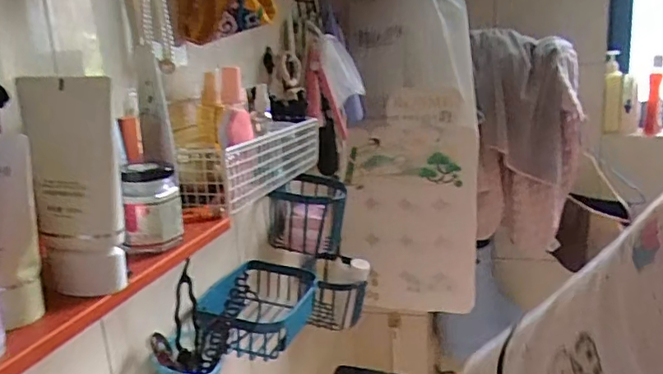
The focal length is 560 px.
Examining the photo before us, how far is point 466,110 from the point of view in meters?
1.137

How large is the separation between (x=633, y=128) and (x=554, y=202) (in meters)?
0.361

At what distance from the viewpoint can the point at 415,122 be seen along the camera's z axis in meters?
1.188

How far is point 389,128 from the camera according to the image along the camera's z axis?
1176 millimetres

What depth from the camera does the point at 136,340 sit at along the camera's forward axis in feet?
1.981

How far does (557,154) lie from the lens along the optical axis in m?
1.215

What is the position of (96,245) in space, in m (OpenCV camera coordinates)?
(-0.159, 0.040, 0.379)

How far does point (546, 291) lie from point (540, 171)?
1.982 ft

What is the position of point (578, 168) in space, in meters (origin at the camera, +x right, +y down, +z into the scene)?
(0.568, -0.043, 1.281)

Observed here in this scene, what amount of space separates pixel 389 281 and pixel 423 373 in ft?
1.356

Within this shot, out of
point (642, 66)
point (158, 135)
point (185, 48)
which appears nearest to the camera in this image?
point (158, 135)

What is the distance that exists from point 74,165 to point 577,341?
0.318 metres

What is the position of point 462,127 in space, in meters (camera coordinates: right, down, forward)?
(0.259, -0.118, 1.101)

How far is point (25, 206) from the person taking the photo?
13.10 inches

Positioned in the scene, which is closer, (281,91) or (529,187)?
(281,91)

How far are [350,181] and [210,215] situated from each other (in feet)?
2.198

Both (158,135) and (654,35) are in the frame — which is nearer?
(158,135)

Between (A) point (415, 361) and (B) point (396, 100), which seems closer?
(B) point (396, 100)

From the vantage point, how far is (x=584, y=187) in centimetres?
133.7

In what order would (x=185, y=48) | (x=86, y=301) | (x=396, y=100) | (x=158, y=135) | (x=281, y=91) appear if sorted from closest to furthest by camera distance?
(x=86, y=301) → (x=158, y=135) → (x=185, y=48) → (x=281, y=91) → (x=396, y=100)

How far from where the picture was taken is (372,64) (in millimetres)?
1090

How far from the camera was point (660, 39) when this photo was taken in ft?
4.701

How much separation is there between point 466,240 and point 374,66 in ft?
1.371
